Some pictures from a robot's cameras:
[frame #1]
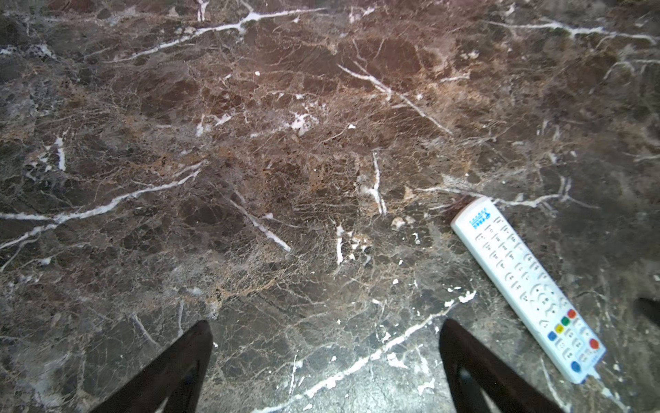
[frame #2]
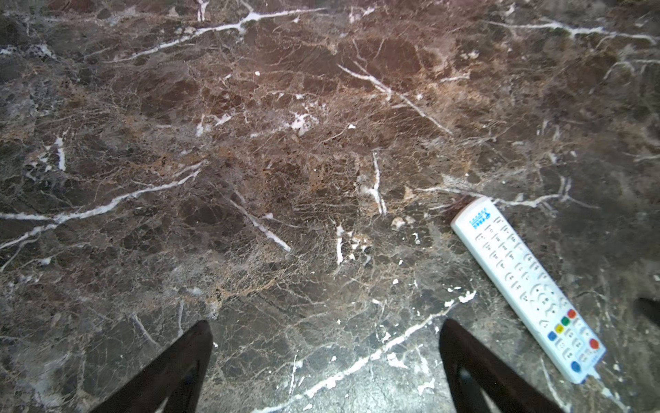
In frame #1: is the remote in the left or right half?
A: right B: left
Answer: A
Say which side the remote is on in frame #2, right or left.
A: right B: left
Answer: A
